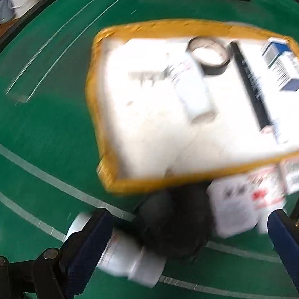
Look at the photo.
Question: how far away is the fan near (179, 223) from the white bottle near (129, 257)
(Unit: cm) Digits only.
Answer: 4.8

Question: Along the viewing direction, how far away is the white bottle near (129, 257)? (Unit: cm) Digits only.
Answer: 14.0

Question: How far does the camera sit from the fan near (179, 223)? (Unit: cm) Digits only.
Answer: 15.4

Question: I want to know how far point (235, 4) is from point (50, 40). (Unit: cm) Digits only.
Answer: 33.8

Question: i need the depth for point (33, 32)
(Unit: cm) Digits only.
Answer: 26.1

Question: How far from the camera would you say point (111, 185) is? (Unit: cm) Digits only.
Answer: 14.1

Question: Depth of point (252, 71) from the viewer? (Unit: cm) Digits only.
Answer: 23.7

